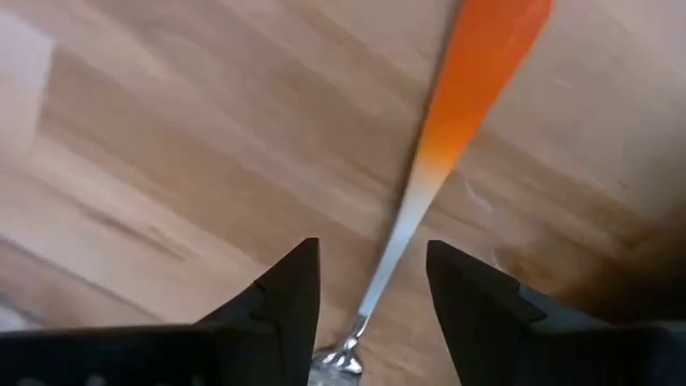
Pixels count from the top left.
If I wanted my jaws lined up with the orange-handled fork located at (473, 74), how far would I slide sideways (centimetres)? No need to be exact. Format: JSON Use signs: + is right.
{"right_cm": 2}
